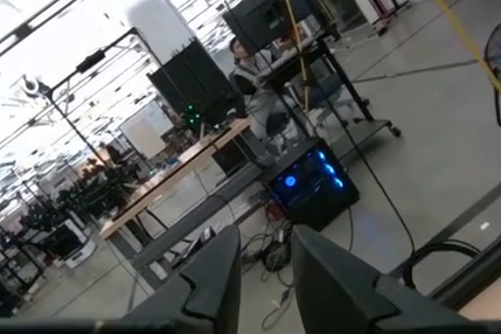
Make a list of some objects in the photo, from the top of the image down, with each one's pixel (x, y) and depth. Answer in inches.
1. office chair: [329, 88], 128.4 in
2. whiteboard: [141, 134], 101.7 in
3. black computer tower: [310, 183], 96.4 in

